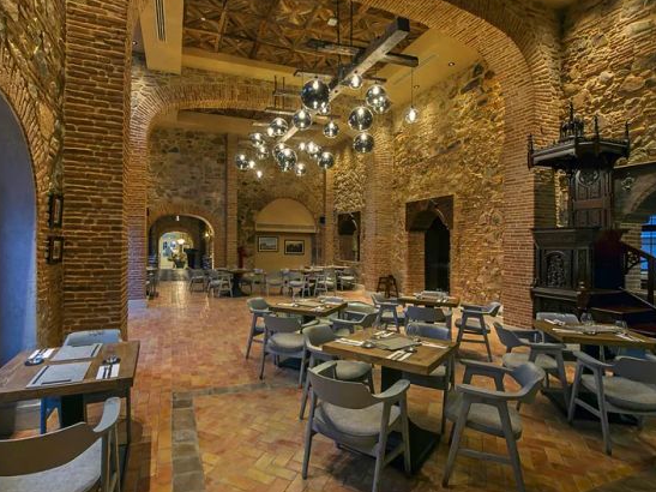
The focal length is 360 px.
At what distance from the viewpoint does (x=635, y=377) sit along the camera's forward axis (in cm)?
264

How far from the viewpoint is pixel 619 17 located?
6094 millimetres

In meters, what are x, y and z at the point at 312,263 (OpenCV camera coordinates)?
(-0.70, 0.74, 14.84)

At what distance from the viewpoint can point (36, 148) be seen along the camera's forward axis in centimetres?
268

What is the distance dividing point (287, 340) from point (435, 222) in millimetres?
7486

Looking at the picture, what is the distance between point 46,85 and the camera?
2898 millimetres

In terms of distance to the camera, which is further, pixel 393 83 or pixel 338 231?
pixel 338 231

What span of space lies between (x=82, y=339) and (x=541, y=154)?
627 cm

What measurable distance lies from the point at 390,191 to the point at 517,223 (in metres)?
4.41

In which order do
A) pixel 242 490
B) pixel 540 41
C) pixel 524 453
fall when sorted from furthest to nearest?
pixel 540 41 → pixel 524 453 → pixel 242 490

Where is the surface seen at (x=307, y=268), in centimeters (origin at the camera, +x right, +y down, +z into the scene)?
(-75, 78, 1241)

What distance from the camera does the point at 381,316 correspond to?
5.19m

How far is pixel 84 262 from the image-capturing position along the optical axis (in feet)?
10.9

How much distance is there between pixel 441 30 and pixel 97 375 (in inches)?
264

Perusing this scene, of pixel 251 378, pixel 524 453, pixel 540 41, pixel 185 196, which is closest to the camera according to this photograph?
pixel 524 453

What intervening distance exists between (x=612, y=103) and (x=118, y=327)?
7611 mm

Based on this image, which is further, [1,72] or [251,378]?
[251,378]

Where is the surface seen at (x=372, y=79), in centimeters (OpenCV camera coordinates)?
(72, -283, 645)

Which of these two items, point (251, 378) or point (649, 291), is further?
point (649, 291)

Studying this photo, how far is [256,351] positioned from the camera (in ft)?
16.0

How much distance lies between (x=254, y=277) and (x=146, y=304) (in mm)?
3259

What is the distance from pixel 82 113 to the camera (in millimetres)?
3368

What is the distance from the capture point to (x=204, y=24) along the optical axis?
658cm
